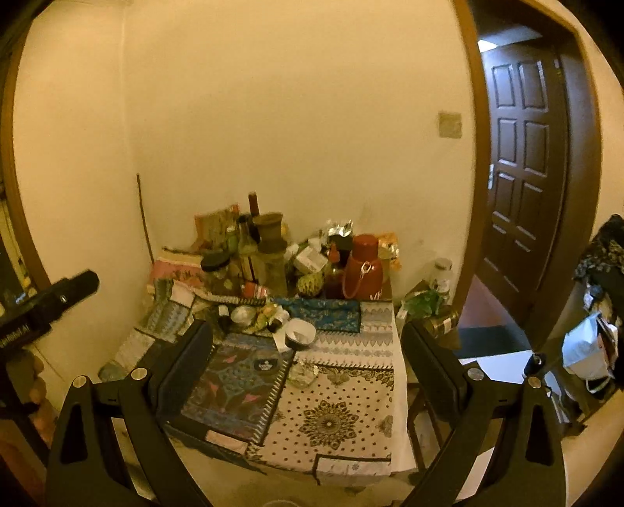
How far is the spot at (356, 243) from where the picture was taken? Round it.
Looks like 55 cm.
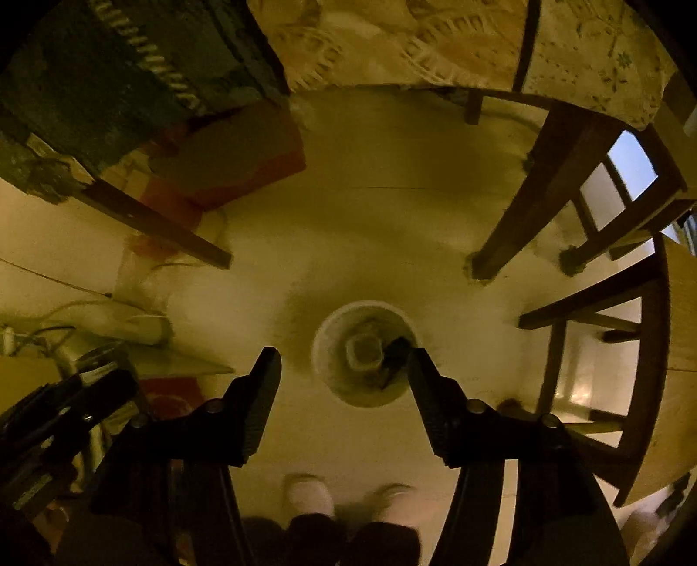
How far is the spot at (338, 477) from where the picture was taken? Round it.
Looks like 52 cm.
